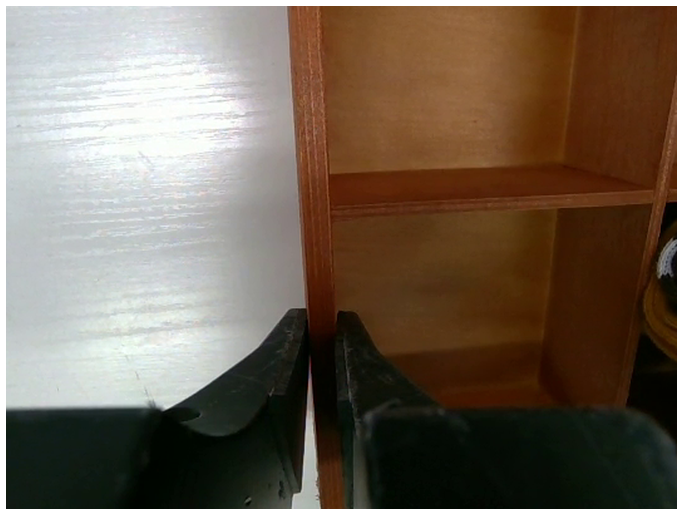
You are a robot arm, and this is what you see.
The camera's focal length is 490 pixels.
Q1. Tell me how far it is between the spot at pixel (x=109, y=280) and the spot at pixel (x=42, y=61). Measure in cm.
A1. 6.7cm.

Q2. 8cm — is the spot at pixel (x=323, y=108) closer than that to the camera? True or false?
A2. False.

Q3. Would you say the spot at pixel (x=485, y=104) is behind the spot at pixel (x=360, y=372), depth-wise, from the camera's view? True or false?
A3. True.

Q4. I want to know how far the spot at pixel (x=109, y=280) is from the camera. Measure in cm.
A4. 16.0cm.

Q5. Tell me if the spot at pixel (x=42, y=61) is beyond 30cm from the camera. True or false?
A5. False.

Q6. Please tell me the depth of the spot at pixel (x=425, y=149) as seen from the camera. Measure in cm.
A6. 15.3cm.

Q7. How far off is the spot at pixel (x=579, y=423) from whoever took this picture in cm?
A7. 3.3cm.

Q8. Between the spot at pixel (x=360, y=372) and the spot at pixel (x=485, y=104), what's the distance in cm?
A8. 9.9cm.

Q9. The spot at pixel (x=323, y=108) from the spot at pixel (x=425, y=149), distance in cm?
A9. 5.5cm.

